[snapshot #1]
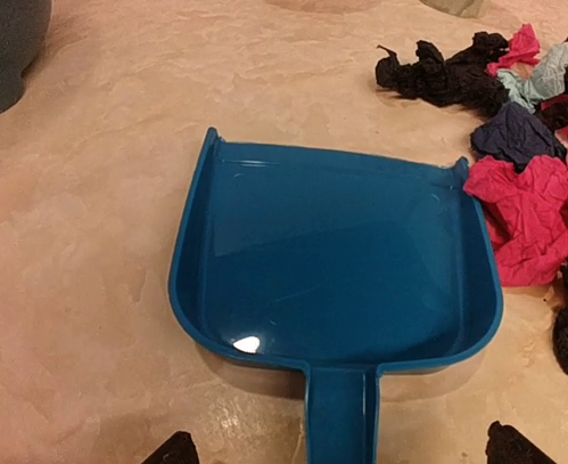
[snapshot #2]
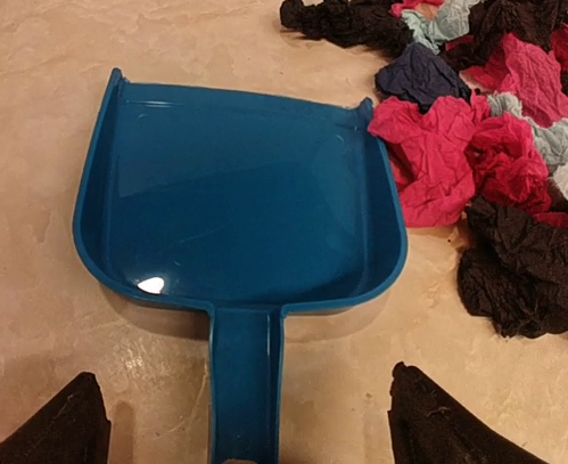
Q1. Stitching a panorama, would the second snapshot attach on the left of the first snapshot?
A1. no

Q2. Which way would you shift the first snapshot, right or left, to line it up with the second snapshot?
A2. left

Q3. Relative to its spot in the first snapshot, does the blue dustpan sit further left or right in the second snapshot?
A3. left

